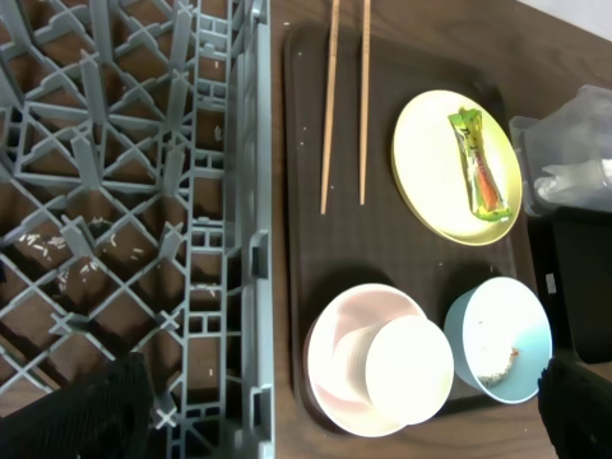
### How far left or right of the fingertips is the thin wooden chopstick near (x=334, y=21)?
left: 0.014m

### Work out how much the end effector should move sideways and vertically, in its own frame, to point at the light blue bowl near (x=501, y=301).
right: 0.164m, then down: 0.189m

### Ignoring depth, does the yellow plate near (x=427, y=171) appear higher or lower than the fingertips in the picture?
higher

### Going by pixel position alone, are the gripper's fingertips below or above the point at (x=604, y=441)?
above

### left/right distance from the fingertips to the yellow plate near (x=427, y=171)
right: 0.090m

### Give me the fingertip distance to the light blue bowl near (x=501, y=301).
0.384m

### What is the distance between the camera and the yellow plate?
0.467m

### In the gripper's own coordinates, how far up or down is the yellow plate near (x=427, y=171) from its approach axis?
down: 0.074m

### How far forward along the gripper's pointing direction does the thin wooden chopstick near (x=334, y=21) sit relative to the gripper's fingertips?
0.435m

